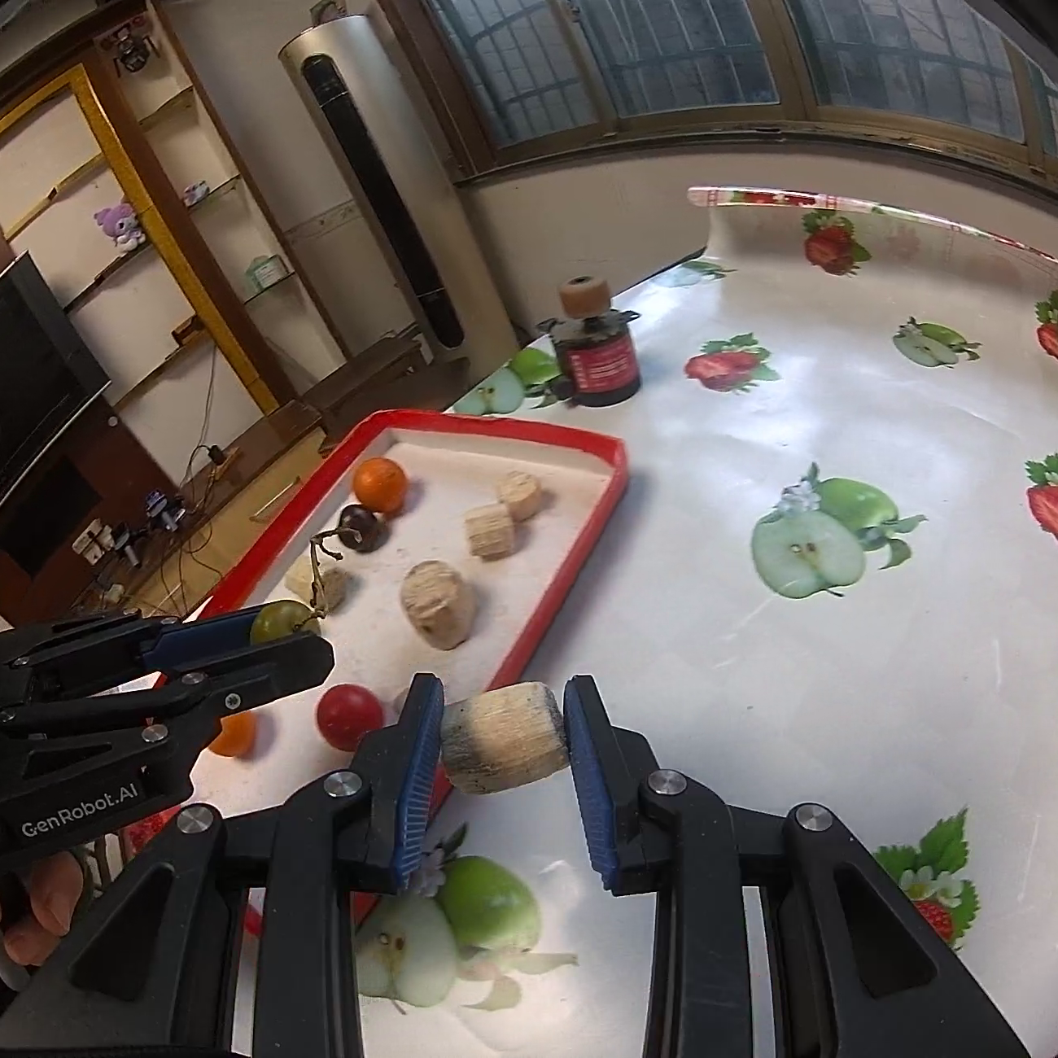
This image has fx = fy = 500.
Operator: If the two vertical halves of the frame changed places, would the red tomato seen at <348, 710> be found to the right of the centre line?
Robot: yes
Operator: Turn the image upside down: which of the orange fruit seen at <380, 483> or the red tomato seen at <348, 710> would now appear lower?
Robot: the orange fruit
Operator: Suppose a depth sensor's output is colored so far things are bright and near things are dark. Which of the red tomato seen at <348, 710> or the orange fruit seen at <380, 483> shows up darker?
Robot: the red tomato
